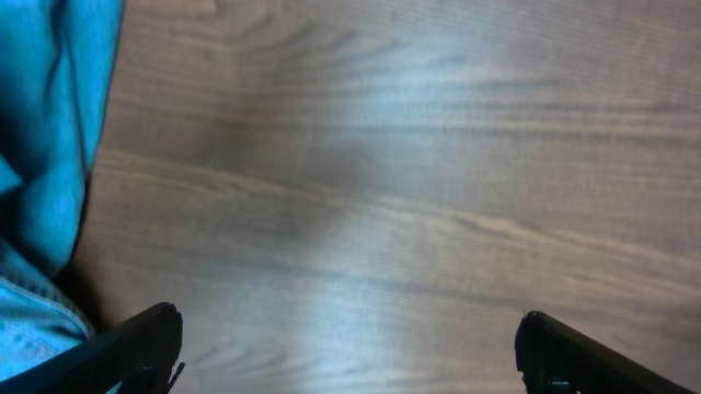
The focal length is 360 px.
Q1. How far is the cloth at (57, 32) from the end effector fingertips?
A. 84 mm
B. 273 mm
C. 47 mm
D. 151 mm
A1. B. 273 mm

